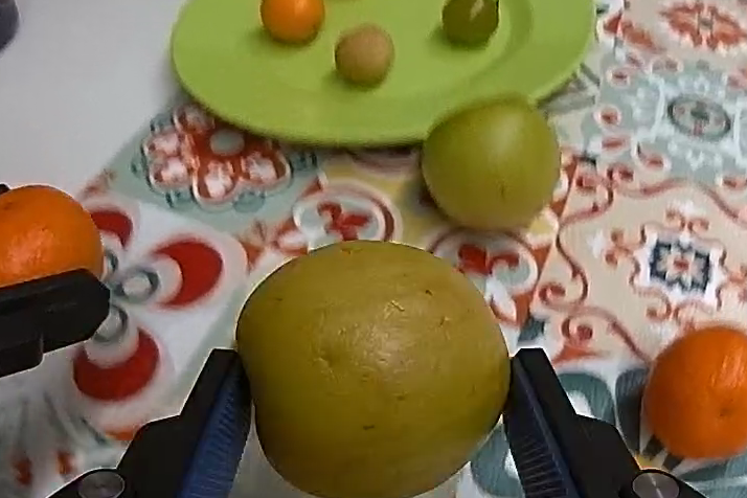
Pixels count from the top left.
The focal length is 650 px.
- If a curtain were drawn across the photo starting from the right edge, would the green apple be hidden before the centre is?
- Yes.
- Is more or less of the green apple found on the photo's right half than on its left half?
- More.
